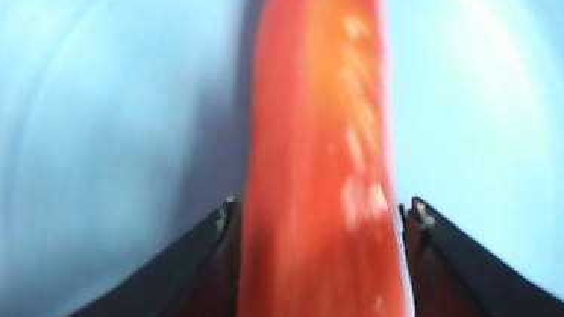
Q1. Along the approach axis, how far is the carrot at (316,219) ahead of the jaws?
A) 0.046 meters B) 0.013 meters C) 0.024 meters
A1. C

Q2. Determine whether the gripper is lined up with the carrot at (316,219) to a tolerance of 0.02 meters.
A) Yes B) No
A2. A

